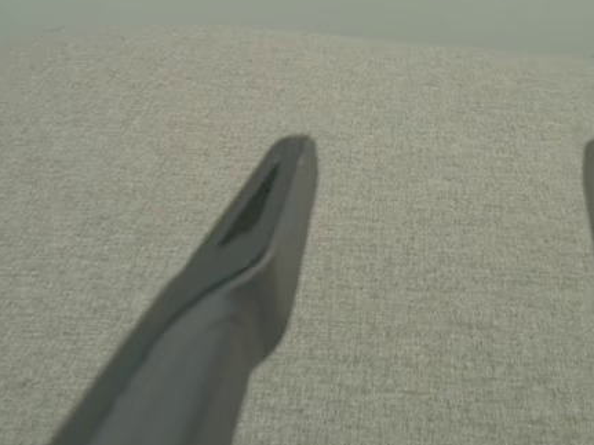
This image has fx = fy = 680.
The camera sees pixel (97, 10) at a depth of 81.5 cm.
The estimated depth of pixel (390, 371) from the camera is 23.8 cm.
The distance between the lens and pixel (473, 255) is 27.5 cm.
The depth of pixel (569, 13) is 70.2 cm.
